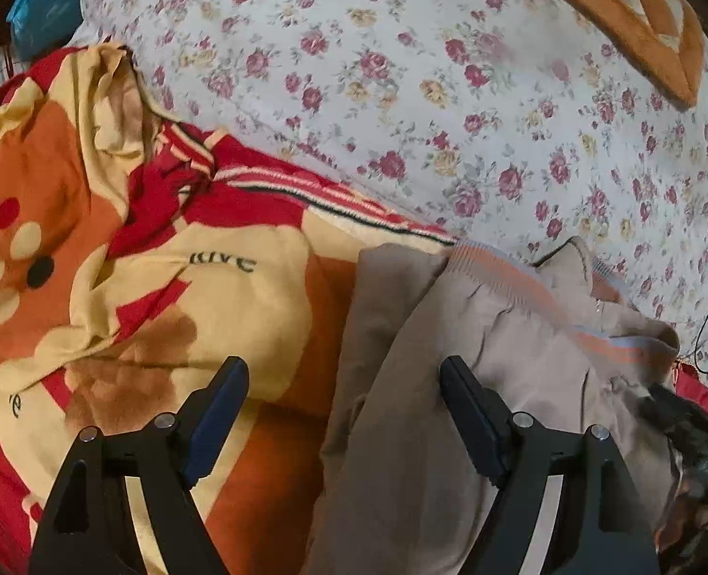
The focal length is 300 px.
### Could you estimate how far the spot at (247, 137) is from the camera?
251 mm

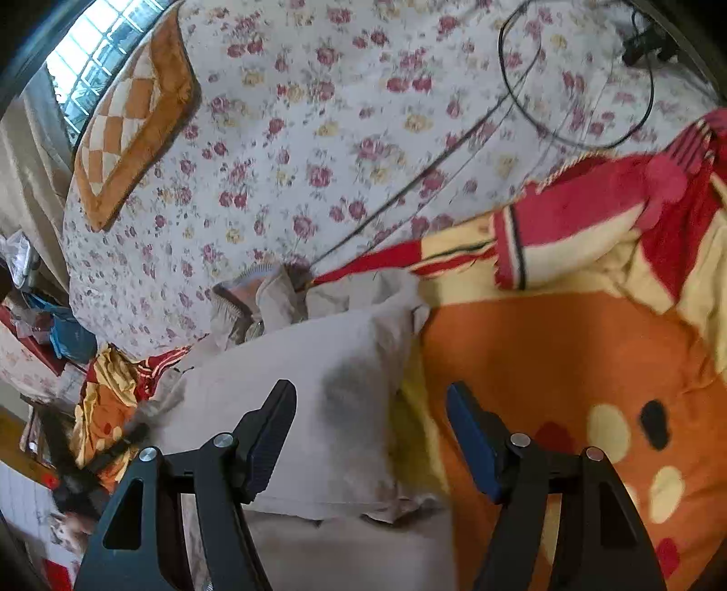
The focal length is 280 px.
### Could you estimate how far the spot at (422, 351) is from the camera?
213 mm

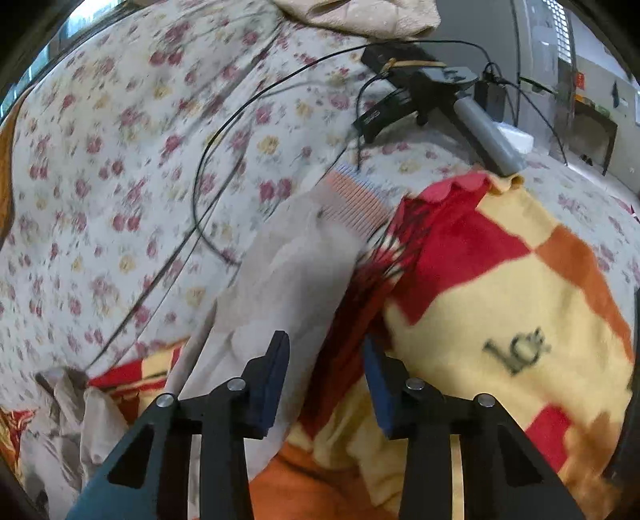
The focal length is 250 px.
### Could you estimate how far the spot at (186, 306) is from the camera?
262 mm

